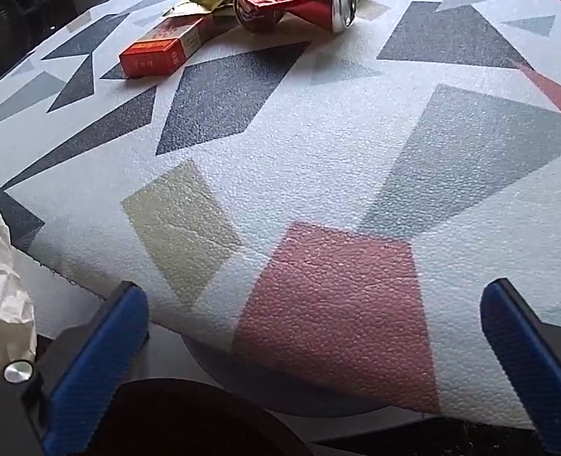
The camera is separated from point (174, 101) by thirty centimetres.
Straight-line distance, point (229, 225) to point (289, 242): three centimetres.
Of point (386, 273) and point (229, 225), nearest the camera position is point (386, 273).
Point (174, 101) lies at a distance from point (162, 8) of about twenty-nine centimetres.
From the camera, point (162, 8) is more distant than point (289, 242) by thirty-one centimetres.
From point (386, 273) to point (207, 135) it is fifteen centimetres.
